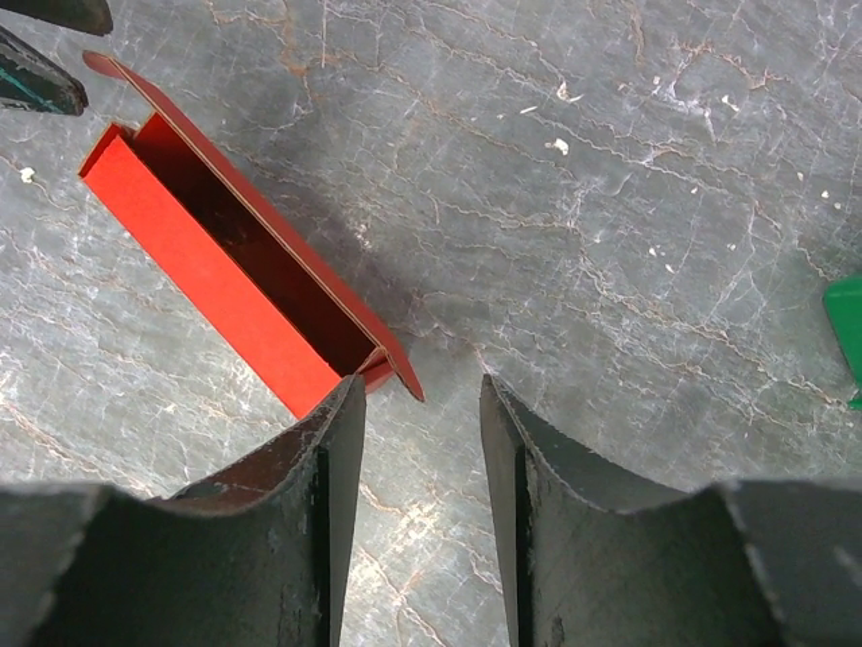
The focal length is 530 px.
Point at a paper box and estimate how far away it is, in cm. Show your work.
Position in the image: (225, 256)
Opposite edges: (183, 292), (272, 208)
Size in the image = √((272 - 183)² + (292 - 208)²) = 122 px
Physical size ≈ 4.5 cm
Distance = focal length · physical size / size in the image = 530 · 4.5 / 122 = 19.5 cm
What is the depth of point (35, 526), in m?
0.033
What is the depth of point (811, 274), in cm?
23.2
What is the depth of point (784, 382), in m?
0.234
